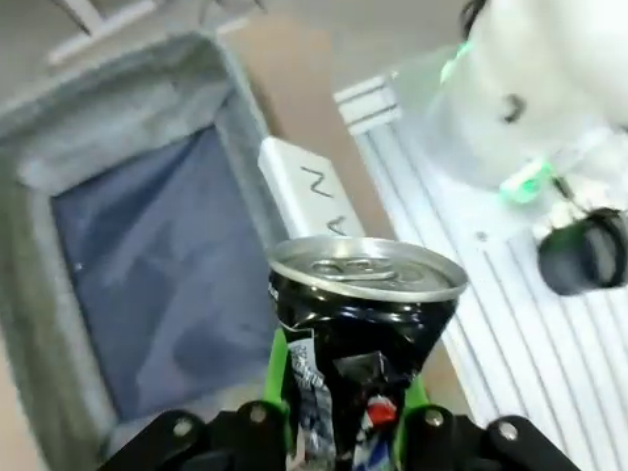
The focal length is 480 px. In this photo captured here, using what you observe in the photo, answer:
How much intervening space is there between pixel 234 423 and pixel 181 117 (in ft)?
1.06

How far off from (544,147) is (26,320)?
452mm

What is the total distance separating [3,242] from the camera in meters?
0.31

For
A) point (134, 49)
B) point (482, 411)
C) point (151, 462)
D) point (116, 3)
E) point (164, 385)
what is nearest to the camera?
point (151, 462)

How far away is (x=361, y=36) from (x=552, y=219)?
102.0 cm

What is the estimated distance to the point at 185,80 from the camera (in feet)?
1.20

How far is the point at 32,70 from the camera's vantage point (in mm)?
1374

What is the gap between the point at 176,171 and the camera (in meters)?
0.38

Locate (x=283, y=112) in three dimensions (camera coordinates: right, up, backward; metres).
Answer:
(-0.026, 0.105, -0.395)

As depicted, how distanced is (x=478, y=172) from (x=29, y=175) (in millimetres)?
431

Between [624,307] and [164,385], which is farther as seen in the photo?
[624,307]

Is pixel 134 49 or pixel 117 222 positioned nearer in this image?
pixel 134 49

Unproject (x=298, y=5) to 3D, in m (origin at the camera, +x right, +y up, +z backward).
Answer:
(-0.046, 0.711, -1.359)

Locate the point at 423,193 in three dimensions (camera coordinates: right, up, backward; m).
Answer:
(0.119, 0.046, -0.509)

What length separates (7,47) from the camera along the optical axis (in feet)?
4.61

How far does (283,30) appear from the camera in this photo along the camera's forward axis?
1.353 feet

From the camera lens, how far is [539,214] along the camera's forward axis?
489 millimetres

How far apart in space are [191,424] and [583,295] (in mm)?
506

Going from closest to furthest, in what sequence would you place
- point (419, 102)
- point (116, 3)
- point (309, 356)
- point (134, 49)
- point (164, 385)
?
1. point (309, 356)
2. point (134, 49)
3. point (164, 385)
4. point (419, 102)
5. point (116, 3)

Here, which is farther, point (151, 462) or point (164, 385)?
point (164, 385)

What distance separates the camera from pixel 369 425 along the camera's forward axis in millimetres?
113

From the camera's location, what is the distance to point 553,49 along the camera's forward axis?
267 mm

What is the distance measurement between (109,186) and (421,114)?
341 mm
